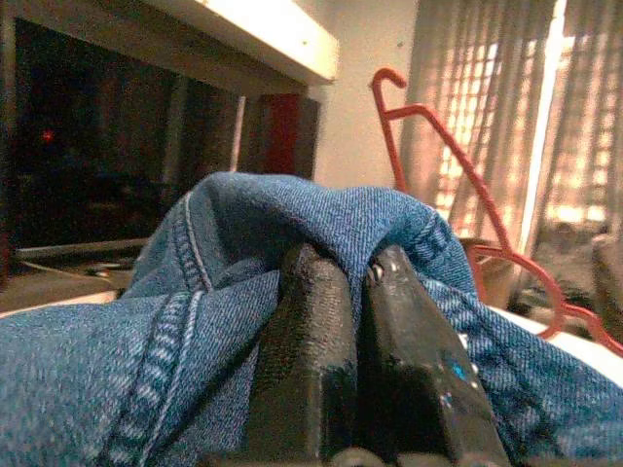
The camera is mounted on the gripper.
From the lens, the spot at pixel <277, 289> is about 8.7 centimeters away.
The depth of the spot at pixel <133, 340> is 7.4 centimeters.
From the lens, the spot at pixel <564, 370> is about 7.0 centimeters away.
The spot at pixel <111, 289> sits 108.2 centimeters from the camera.
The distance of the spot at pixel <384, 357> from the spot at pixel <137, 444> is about 4.3 centimeters.
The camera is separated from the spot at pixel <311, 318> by 6.2 centimeters.
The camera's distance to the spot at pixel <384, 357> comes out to 6.1 centimeters.
